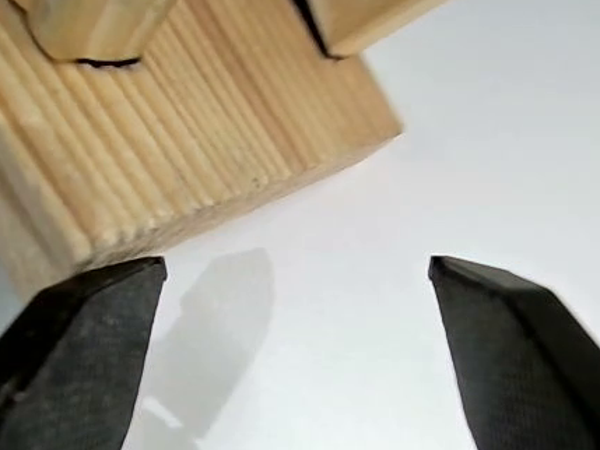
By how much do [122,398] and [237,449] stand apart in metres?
0.050

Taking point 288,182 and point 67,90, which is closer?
point 67,90

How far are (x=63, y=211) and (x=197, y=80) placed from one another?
0.052 meters

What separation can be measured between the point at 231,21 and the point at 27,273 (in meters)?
0.091

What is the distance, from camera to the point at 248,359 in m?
0.130

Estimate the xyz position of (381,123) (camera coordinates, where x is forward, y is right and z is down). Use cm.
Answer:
(16.0, 3.1, -3.8)

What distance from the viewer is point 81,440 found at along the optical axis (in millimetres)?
66

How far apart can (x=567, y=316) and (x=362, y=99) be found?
114 mm

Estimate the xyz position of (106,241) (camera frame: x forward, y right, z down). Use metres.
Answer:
(0.087, -0.039, 0.003)

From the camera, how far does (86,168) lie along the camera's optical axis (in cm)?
9.0

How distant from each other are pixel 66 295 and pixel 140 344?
0.023 meters

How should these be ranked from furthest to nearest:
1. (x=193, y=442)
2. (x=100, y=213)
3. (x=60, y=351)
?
(x=193, y=442), (x=100, y=213), (x=60, y=351)

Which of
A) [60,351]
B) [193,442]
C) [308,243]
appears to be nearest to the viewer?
[60,351]

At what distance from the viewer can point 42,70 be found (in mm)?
92

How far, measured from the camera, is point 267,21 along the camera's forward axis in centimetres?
14.2

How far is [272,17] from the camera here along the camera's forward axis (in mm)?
145

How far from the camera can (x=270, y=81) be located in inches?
5.30

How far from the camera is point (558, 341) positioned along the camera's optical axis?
2.34 inches

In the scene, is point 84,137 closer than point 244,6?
Yes

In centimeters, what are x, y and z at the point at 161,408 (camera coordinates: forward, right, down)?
(11.6, -3.8, 5.0)

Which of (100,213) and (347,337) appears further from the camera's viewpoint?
(347,337)

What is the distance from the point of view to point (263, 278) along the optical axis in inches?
5.67

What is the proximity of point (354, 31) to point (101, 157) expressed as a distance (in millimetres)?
94
